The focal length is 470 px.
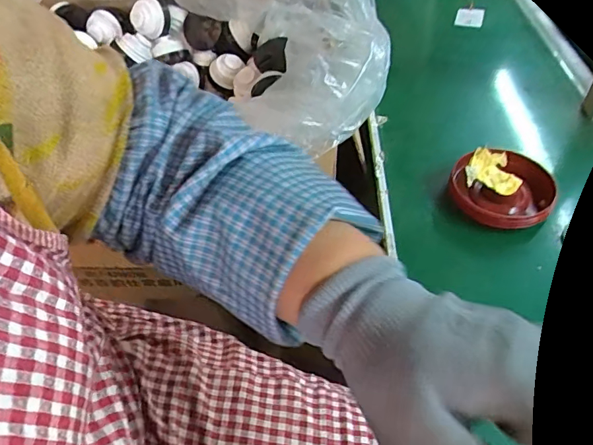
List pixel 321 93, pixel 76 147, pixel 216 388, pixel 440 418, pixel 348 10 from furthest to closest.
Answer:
pixel 348 10, pixel 321 93, pixel 216 388, pixel 76 147, pixel 440 418

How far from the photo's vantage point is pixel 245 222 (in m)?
0.242

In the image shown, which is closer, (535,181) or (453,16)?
(535,181)

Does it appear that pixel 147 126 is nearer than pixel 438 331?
No

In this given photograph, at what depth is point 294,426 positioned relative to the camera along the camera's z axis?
1.164 ft

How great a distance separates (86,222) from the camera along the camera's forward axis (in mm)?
281

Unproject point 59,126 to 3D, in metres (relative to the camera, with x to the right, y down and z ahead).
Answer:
(-0.114, -0.046, 0.227)

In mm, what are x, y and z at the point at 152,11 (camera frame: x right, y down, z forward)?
(-263, -384, 855)

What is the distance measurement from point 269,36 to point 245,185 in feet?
2.387

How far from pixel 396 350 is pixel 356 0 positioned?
834 mm

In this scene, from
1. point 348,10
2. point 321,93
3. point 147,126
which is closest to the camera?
point 147,126

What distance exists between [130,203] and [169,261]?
42 millimetres

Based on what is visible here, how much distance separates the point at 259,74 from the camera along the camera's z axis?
2.768 feet

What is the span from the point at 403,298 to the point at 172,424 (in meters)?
0.224

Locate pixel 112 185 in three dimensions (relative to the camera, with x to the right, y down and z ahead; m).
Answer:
(-0.105, -0.021, 0.269)

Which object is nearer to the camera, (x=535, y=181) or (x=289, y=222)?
(x=289, y=222)

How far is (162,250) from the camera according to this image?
28.1 cm

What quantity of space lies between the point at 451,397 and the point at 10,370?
169 mm

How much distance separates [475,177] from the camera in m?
0.590

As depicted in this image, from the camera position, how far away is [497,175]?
60.1 cm

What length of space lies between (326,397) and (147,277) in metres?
0.517

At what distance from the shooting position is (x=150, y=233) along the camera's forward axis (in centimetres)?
27.7

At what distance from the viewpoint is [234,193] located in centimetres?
24.9
